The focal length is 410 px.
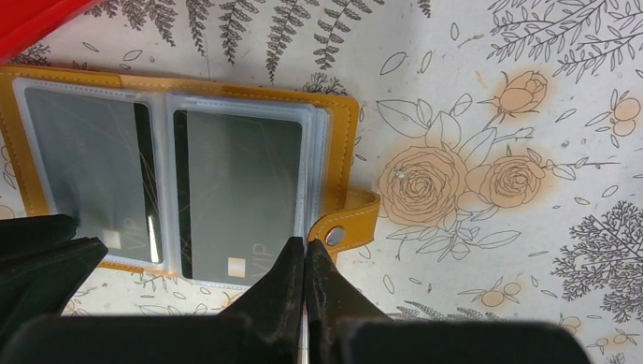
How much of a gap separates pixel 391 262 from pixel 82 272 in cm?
14.7

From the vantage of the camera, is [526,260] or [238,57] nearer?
[238,57]

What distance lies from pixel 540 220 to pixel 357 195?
8.9 cm

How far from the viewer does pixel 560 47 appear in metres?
0.16

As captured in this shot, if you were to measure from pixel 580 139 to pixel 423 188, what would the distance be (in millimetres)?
69

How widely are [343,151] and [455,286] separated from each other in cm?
9.6

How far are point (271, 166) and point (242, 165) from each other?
1.3 centimetres

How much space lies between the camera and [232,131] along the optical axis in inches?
6.62

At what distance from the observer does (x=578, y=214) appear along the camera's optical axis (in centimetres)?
19.3

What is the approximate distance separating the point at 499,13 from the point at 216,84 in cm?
11.7

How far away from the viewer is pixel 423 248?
202 millimetres

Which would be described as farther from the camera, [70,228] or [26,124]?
[70,228]

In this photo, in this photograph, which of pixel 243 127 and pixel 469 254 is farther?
pixel 469 254

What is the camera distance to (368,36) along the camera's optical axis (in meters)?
0.17

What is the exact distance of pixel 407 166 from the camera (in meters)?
0.19

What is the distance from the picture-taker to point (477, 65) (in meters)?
0.17

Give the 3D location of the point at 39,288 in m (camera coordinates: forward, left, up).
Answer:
(0.158, 0.115, -0.043)

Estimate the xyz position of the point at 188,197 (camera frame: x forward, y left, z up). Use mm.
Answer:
(181, 60, -7)

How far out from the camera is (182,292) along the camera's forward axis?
219 millimetres

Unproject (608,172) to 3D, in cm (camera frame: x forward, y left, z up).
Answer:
(18.4, -12.8, 0.4)

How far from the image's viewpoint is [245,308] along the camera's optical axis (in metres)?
0.08
